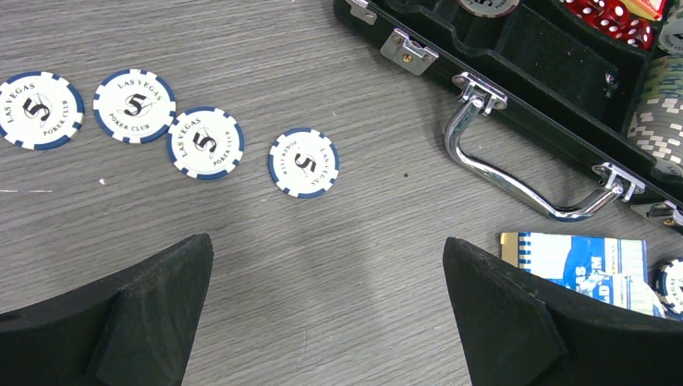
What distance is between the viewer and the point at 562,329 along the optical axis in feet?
0.245

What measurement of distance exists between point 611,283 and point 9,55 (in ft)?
1.161

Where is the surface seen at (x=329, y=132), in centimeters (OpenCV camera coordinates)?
(-0.7, -3.5, 23.3)

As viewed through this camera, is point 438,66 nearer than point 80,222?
No

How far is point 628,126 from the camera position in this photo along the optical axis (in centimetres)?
26.0

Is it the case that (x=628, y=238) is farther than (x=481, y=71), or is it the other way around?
(x=628, y=238)

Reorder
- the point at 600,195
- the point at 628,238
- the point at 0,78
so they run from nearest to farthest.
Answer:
the point at 0,78 < the point at 600,195 < the point at 628,238

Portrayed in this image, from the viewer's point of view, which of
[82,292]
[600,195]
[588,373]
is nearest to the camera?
[588,373]

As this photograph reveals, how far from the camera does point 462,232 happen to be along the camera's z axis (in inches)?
9.72

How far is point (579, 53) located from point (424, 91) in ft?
0.396

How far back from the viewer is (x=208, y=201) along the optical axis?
211 millimetres

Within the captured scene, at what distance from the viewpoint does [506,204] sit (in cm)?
25.7

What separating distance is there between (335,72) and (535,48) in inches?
5.51

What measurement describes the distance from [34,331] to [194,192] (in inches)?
6.00

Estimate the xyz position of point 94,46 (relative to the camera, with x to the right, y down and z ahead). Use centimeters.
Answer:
(-13.0, -7.7, 20.6)

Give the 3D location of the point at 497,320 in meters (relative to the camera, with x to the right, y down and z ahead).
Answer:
(0.040, 0.033, 0.103)

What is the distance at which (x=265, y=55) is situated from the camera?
22.9cm

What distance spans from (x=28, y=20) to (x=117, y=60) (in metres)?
0.046

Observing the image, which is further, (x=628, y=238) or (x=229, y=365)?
(x=628, y=238)

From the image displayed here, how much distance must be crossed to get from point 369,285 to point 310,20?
0.525 feet

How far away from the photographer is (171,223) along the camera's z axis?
8.06 inches

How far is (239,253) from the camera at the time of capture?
0.212 m

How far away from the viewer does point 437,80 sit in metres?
0.245
